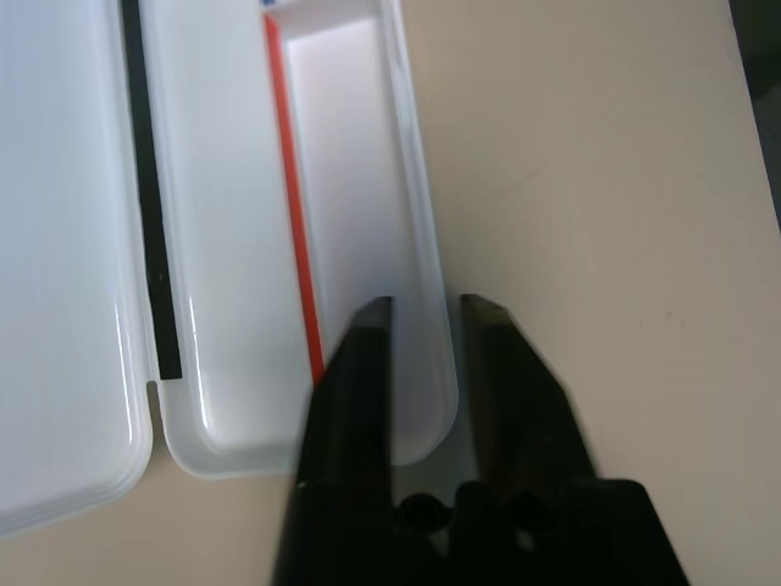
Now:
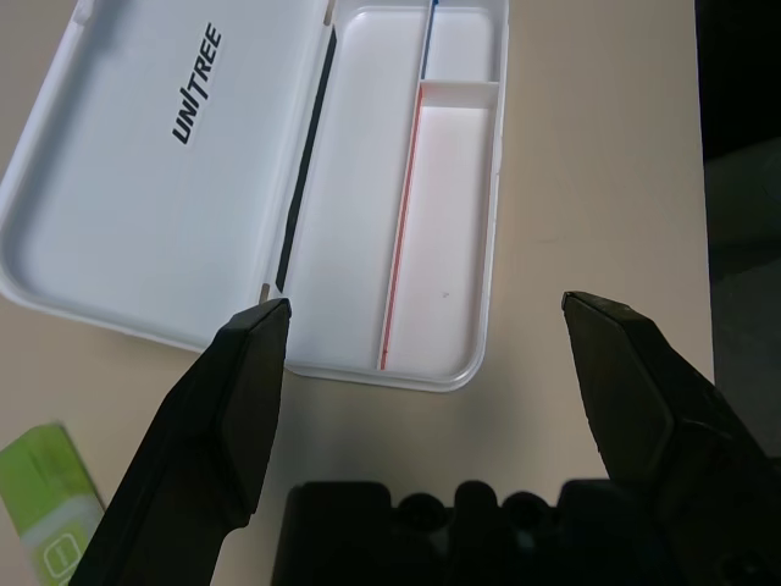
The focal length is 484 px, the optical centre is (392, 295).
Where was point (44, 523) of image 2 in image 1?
out of view
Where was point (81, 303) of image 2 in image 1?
out of view
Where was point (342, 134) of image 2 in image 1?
[191, 121]
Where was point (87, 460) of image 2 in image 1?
out of view
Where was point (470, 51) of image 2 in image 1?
out of view
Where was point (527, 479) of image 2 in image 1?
hidden
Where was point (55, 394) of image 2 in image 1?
out of view
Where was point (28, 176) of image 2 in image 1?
out of view
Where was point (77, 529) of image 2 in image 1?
out of view
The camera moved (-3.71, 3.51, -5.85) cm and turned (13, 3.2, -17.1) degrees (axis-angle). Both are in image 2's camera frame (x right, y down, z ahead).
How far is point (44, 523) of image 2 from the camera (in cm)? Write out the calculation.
Same point in image 1: out of view, so can't triangulate
Depth ≈ 16.9 cm
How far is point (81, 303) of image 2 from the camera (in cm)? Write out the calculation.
Same point in image 1: out of view, so can't triangulate
Depth ≈ 14.3 cm
